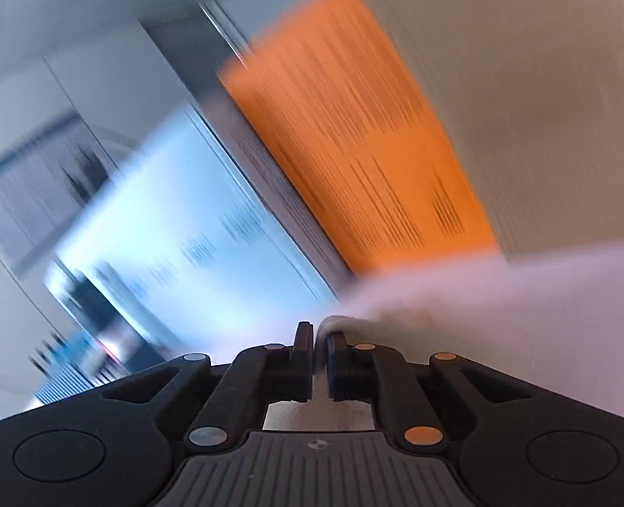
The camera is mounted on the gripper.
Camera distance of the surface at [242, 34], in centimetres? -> Somewhere near 357 centimetres.
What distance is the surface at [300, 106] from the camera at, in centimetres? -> It's 34 centimetres away.
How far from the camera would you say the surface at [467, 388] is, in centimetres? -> Around 7 centimetres.
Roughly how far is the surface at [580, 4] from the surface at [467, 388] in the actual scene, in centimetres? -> Around 22 centimetres.
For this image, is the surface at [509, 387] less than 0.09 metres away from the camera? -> yes
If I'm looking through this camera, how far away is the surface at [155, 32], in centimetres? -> Maybe 288 centimetres.
